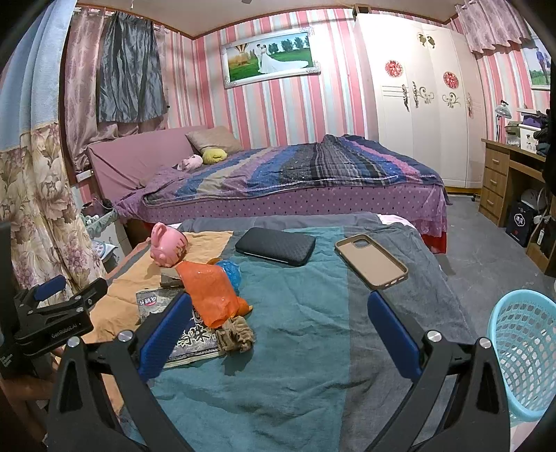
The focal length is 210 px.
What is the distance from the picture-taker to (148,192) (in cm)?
119.1

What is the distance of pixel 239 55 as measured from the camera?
2206mm

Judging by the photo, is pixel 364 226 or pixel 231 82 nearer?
pixel 364 226

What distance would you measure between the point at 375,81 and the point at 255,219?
2104mm

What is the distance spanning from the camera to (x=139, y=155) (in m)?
1.575

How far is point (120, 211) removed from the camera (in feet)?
3.916

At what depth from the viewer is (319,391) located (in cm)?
16.4

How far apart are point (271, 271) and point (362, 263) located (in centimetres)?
15.9

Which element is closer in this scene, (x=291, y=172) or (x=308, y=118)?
(x=291, y=172)

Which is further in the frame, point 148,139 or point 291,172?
point 148,139

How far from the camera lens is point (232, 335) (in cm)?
22.8

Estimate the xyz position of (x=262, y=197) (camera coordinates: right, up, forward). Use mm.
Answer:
(-76, 142, 971)

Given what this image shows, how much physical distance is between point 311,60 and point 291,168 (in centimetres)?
214.6

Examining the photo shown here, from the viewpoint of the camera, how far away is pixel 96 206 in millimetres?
1128

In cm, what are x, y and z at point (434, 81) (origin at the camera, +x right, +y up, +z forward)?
(167.4, 157.8, 141.5)

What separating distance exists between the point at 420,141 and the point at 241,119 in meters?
2.283

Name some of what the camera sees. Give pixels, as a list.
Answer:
- blue basket (528, 351)

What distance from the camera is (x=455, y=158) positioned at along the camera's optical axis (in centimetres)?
170.3
